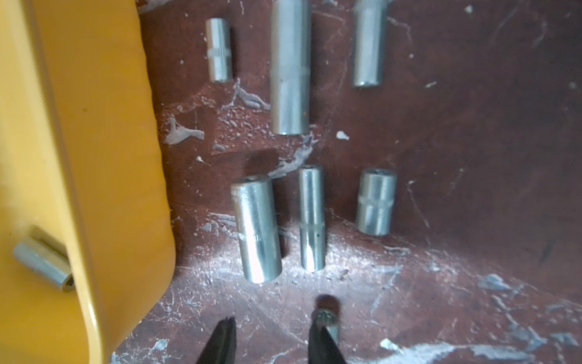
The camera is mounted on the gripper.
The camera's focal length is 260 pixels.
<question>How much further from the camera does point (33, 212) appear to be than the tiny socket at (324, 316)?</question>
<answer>Approximately 3.8 centimeters.</answer>
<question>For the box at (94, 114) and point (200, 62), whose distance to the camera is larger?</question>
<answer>Point (200, 62).</answer>
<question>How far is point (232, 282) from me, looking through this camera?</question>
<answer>Approximately 15.4 centimeters.</answer>
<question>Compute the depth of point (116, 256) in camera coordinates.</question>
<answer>Approximately 10.2 centimeters.</answer>
